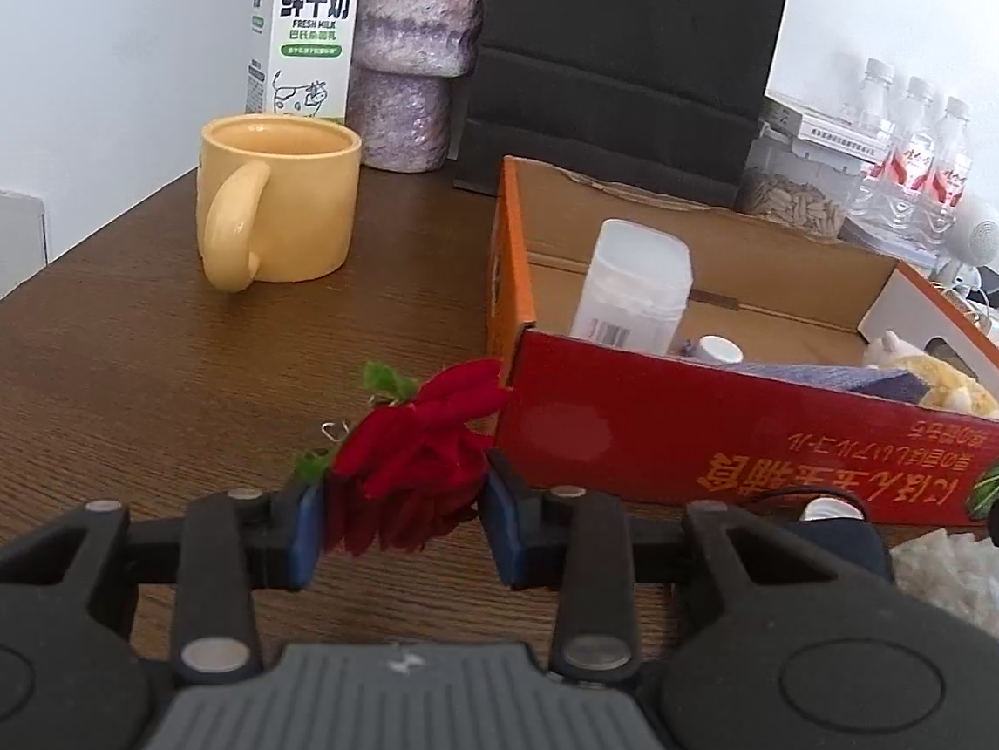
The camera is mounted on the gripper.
If the gripper traveled in a straight line from the camera to each object, which trip would be longer, the yellow mug located at (278, 180) or the red flower located at (404, 479)?
the yellow mug
Moving straight at a fixed speed, which of the yellow mug located at (278, 180) or the red flower located at (404, 479) would take the camera fewer seconds to touch?
the red flower
If the picture were mirrored top-to-bottom, would the yellow mug located at (278, 180) then sit nearer the bottom edge than the red flower located at (404, 479)?
yes
